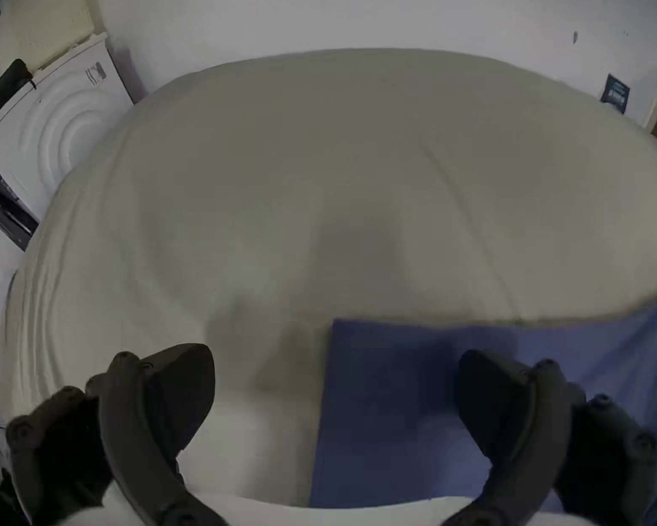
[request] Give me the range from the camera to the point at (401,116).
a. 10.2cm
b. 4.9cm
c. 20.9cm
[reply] c
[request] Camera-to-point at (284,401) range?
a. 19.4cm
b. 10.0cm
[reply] b
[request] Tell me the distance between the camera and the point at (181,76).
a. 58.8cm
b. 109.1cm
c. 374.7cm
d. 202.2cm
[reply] a
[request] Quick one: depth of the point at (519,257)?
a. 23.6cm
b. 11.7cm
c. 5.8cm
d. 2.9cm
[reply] b
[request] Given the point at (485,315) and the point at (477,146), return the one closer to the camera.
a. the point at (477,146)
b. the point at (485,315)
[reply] b
